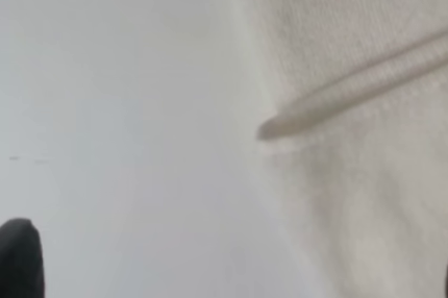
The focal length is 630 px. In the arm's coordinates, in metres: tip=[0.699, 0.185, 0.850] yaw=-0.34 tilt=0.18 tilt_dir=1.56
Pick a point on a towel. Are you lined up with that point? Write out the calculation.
Towel: at (397, 41)
Going straight down, the gripper lands at: (240, 95)
Gap right in the picture ≈ 0.054 m
Gap up in the picture ≈ 0.022 m
Picture right, in the arm's axes = (cos(yaw), sin(yaw)) = (cos(-0.34), sin(-0.34)) = (0.943, -0.333)
Picture up, in the arm's axes = (-sin(yaw), cos(yaw)) = (0.333, 0.943)
Move = gap right × picture right + gap up × picture up = 0.054 × (0.943, -0.333) + 0.022 × (0.333, 0.943) = (0.058, 0.003) m
New position = tip + move = (0.699, 0.185) + (0.058, 0.003) = (0.757, 0.188) m
Distance to move = √(0.058² + 0.003²) = 0.058 m
Lined up (within 0.02 m)? 0.058 ≥ 0.02, so no
